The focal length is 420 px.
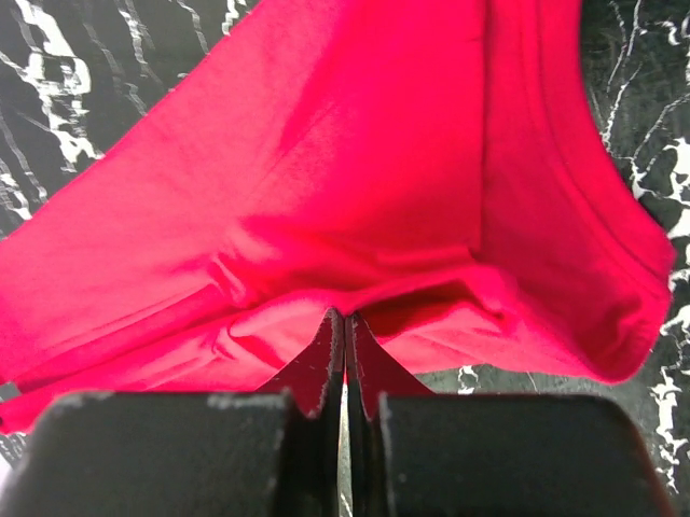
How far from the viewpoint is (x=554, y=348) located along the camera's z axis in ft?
0.640

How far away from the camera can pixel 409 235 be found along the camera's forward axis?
8.92 inches

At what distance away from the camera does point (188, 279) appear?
11.84 inches

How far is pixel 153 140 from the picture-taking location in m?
0.262

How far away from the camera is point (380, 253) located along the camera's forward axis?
23.5cm

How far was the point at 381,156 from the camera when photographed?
21.2 centimetres

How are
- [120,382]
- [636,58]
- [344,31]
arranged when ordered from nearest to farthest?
[636,58]
[344,31]
[120,382]

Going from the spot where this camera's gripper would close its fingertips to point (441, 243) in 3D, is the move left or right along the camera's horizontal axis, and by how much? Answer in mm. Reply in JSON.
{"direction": "right", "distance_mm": 50}

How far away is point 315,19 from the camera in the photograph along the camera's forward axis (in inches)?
7.67

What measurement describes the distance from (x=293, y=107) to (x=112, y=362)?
0.294m

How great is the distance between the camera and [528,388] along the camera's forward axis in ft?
0.809

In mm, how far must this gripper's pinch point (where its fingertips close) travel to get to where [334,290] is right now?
100

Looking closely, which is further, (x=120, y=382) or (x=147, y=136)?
(x=120, y=382)

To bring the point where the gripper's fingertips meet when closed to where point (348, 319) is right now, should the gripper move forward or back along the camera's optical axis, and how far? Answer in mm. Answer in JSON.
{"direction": "back", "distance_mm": 18}

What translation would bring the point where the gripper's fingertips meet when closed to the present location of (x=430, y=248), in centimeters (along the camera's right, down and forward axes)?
(4.5, -2.7, 7.6)

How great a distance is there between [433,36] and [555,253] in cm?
11.5

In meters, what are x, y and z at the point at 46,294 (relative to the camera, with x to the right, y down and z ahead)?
(-0.273, 0.028, 0.377)

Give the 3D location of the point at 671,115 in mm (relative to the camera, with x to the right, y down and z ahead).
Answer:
(129, -59, 167)

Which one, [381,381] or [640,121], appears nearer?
[381,381]

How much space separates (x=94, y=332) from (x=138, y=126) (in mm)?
212

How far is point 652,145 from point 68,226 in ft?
1.247

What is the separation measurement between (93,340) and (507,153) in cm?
38.4

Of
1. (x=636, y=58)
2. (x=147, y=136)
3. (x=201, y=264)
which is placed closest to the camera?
(x=636, y=58)

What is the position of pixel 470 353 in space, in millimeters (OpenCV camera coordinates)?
(68, 51, 235)

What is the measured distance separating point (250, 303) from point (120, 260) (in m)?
0.120

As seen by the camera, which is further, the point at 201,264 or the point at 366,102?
the point at 201,264

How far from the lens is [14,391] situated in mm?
481
